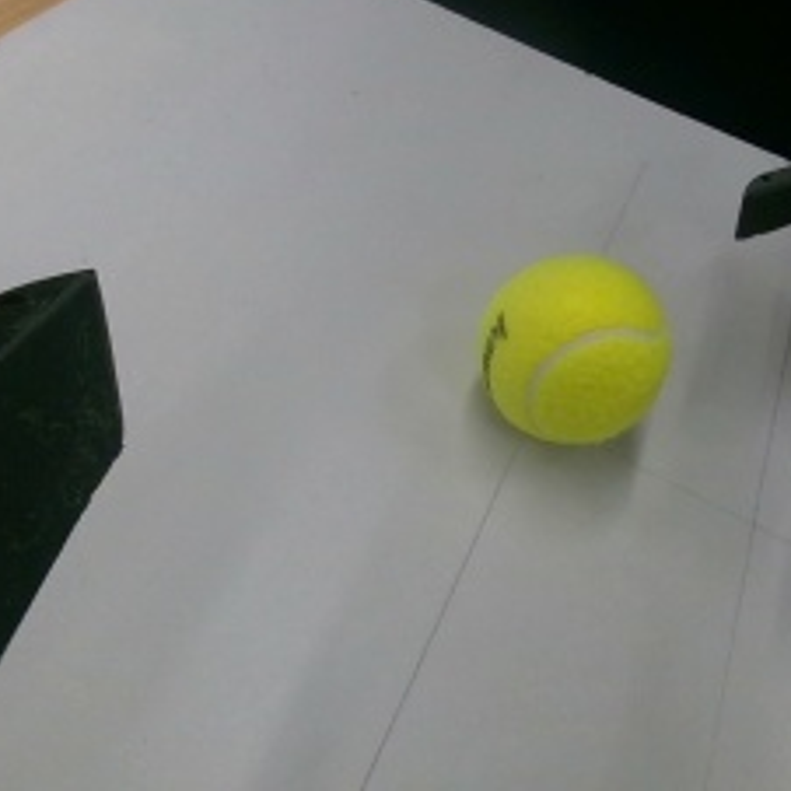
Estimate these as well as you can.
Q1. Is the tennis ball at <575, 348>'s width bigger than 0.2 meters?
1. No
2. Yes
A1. 1

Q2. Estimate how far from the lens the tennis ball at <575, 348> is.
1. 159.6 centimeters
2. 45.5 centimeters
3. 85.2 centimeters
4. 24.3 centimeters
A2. 4

